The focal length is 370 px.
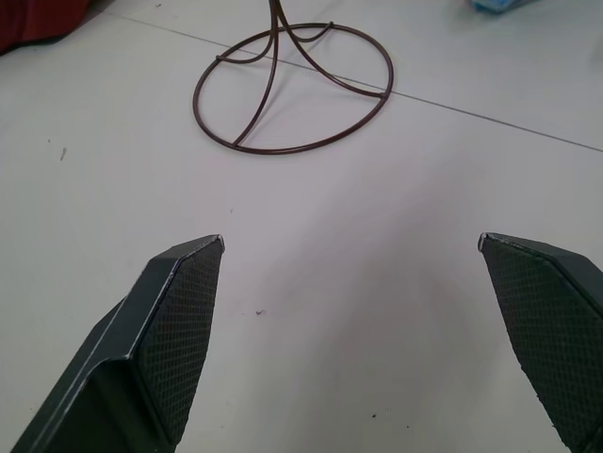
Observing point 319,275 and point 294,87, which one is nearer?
point 319,275

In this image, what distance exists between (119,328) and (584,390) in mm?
81

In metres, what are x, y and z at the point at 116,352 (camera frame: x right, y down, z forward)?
(-0.028, 0.020, 0.057)

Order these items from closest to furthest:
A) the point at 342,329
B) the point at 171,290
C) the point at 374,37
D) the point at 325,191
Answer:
the point at 171,290
the point at 342,329
the point at 325,191
the point at 374,37

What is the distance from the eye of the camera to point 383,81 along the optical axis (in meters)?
0.28

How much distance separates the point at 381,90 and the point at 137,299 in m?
0.26

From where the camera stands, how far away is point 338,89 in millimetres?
285

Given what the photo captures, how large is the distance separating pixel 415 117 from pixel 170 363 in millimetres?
239

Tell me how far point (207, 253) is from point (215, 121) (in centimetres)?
21.4

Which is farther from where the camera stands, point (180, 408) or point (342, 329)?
point (342, 329)

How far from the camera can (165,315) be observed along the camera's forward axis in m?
0.07

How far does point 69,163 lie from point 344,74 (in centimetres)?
22.3

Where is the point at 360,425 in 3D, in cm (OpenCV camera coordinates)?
(2.5, 7.8, 14.4)

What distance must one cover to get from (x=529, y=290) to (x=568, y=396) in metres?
0.02

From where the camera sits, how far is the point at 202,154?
0.27 meters

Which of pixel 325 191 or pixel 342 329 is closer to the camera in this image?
pixel 342 329

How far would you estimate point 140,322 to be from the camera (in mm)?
62

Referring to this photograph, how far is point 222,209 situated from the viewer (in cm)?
23.3

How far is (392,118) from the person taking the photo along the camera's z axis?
0.852ft

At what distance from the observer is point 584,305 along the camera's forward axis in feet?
0.21

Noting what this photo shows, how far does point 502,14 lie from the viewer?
1.008 ft

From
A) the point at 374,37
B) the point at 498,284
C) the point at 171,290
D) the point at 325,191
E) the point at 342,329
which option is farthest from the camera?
the point at 374,37

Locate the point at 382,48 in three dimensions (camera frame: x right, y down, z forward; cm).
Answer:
(7.0, -14.5, 30.1)
